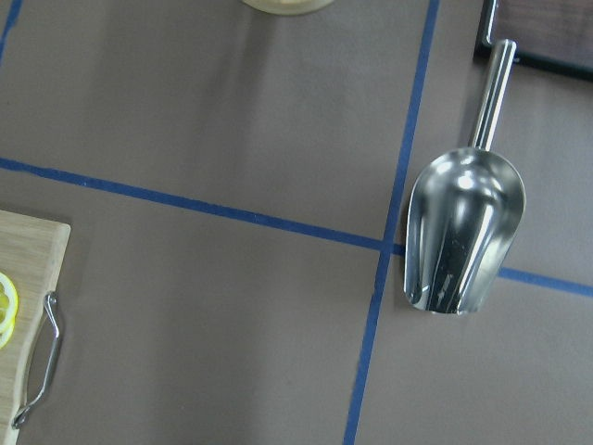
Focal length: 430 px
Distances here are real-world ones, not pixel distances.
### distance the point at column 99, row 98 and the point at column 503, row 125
39.0 cm

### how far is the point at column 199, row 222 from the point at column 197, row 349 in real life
11.6 cm

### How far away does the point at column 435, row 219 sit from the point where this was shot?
37.4 cm

